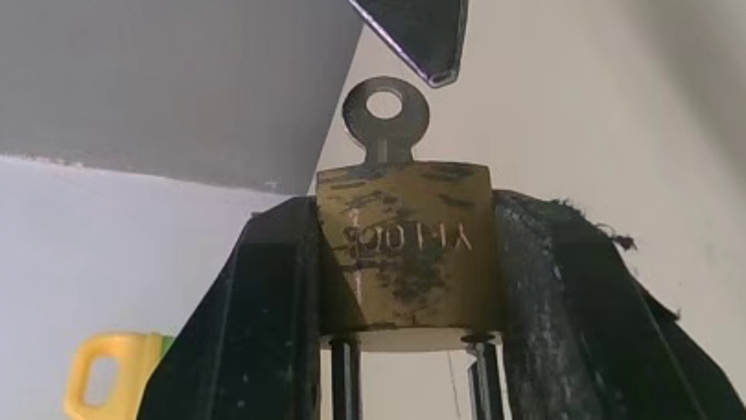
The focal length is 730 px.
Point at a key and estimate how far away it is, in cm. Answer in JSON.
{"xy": [385, 124], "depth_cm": 10.9}
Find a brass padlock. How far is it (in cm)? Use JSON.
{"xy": [404, 244], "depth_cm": 9.1}
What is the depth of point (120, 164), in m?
0.848
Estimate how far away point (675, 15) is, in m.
0.236
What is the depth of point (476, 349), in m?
0.094
